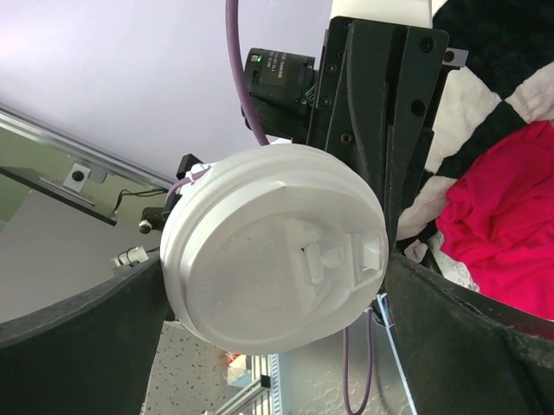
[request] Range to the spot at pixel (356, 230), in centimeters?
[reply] 14
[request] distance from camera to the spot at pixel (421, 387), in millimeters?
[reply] 108
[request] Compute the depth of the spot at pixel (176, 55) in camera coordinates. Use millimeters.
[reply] 672
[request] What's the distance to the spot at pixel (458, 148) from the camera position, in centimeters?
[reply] 55
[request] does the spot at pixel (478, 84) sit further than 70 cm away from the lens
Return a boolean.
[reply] False
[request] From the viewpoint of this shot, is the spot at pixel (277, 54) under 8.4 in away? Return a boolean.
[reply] False
